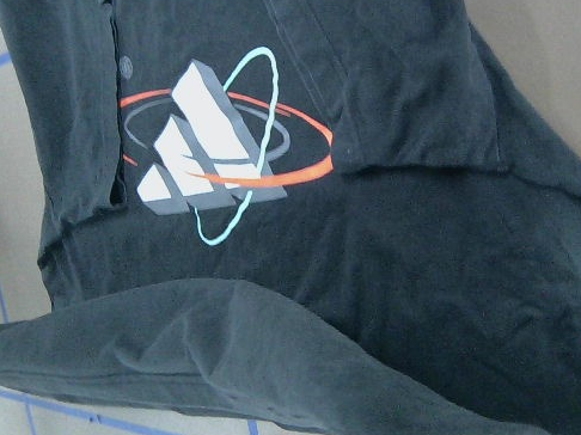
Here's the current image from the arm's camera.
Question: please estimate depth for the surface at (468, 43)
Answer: about 0.294 metres

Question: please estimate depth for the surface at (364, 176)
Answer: about 0.357 metres

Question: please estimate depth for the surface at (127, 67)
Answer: about 0.474 metres

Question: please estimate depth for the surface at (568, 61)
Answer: about 0.272 metres

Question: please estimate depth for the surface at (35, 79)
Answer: about 0.556 metres

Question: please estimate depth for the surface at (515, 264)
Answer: about 0.311 metres

